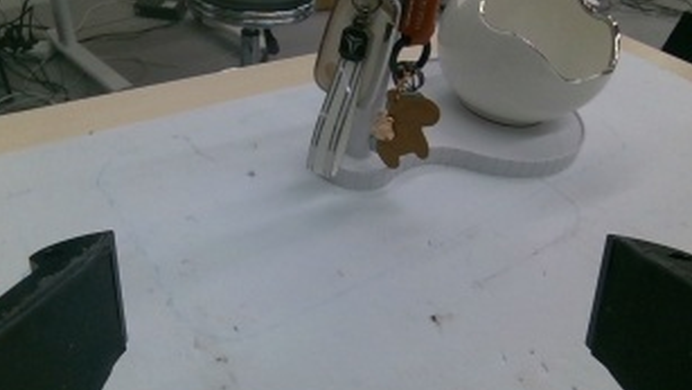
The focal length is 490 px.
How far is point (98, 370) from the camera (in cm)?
8.2
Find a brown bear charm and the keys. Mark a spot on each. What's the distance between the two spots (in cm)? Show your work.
Brown bear charm: pixel (406, 136), depth ≈ 31.0 cm
Keys: pixel (357, 77), depth ≈ 28.0 cm
Gap across the image ≈ 4.4 cm
Depth gap = 31.0 - 28.0 = 3.0 cm
Distance = √(gap across the image² + depth gap²) = √(4.4² + 3.0²) = 5.3 cm
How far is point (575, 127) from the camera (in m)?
0.406
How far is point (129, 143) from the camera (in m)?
0.347
